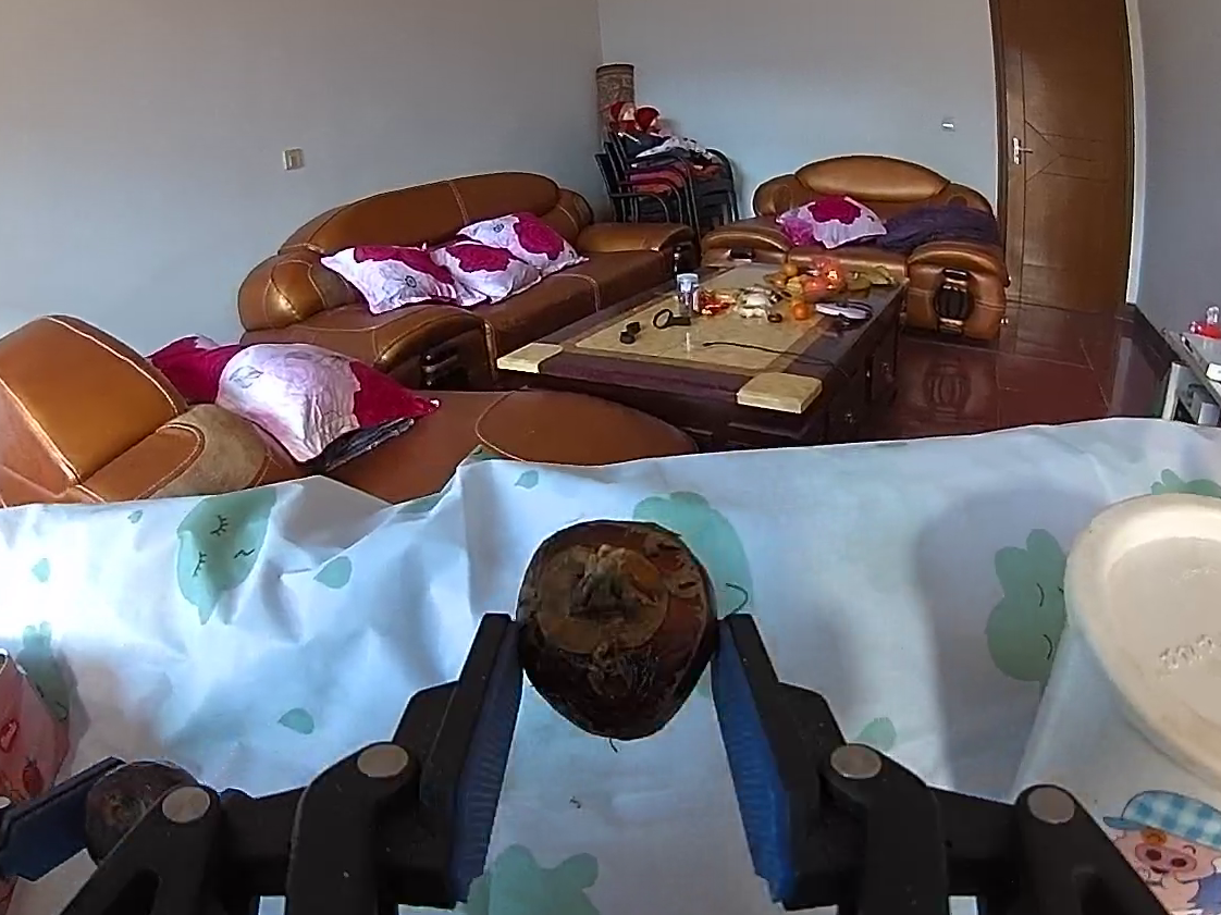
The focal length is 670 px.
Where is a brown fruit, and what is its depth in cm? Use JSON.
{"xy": [618, 632], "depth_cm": 11.3}
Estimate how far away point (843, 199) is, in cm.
320.8
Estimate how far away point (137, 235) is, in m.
1.92
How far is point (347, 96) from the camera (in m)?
2.57
